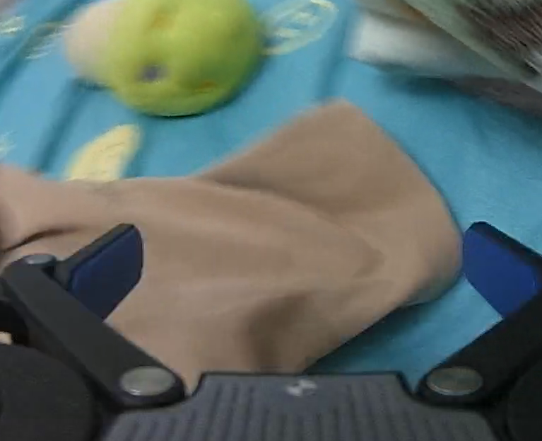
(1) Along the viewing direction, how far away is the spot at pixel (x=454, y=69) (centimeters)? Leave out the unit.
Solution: 25
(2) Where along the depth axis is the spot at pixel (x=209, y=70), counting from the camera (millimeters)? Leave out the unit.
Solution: 382
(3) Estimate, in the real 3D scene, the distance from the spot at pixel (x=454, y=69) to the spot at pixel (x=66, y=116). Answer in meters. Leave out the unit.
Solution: 0.35
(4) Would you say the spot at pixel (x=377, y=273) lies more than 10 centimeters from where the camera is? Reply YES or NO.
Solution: YES
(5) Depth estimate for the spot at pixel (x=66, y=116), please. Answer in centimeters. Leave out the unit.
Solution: 46
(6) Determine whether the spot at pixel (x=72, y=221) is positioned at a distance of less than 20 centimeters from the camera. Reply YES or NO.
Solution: NO
